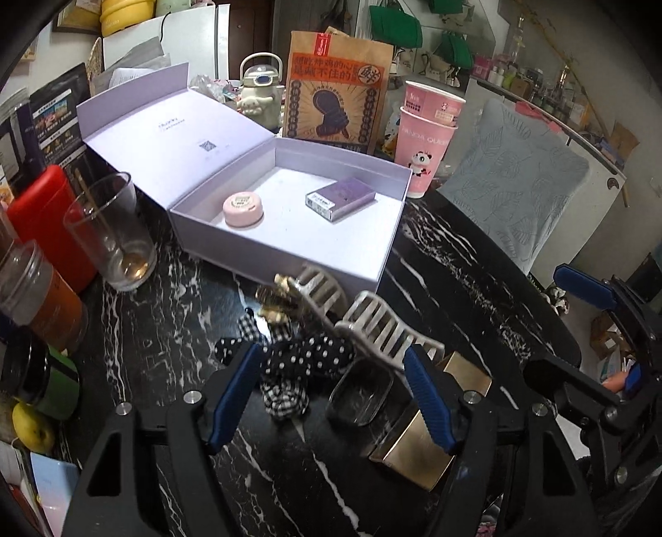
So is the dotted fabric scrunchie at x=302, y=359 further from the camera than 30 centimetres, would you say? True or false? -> false
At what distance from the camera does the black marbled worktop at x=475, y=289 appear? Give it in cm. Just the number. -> 27.0
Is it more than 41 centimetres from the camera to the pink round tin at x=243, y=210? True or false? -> false
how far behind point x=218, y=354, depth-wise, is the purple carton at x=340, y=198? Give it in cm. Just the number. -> 15.2
